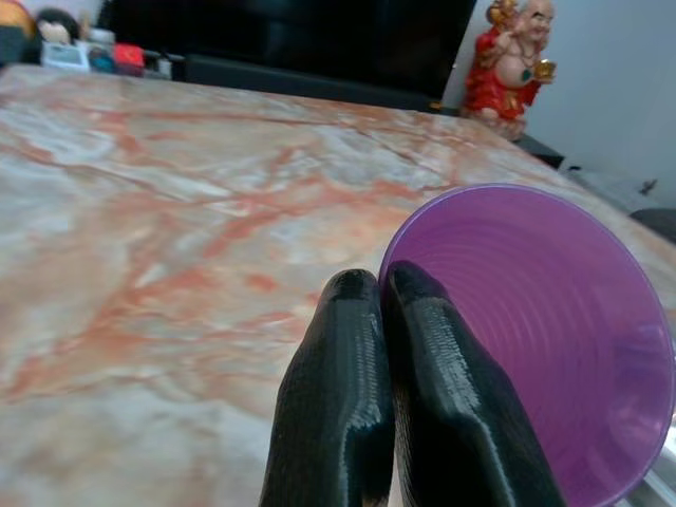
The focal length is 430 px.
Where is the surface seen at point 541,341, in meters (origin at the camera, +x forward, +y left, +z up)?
(0.132, -0.062, -0.029)

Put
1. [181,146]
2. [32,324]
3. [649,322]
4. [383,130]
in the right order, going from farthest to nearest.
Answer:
1. [383,130]
2. [181,146]
3. [32,324]
4. [649,322]

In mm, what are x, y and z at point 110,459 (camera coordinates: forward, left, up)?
(206, 113, -103)

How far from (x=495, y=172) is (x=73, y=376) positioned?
0.64m

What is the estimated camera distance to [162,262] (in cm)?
33.2

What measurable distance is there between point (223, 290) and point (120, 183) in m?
0.18

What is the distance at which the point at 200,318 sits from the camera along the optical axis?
293mm

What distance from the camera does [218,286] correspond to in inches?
12.73

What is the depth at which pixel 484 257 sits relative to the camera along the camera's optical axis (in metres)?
0.13

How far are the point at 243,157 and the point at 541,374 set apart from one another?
0.45 metres

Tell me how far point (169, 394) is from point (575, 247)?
0.22m

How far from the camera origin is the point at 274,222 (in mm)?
414

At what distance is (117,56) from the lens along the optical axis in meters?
1.02

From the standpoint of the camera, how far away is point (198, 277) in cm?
32.8

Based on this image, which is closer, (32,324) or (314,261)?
(32,324)

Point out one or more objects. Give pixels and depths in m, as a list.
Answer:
- red figurine (512,59): 1.521 m

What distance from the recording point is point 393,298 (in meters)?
0.09

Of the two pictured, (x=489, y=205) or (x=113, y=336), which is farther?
(x=113, y=336)
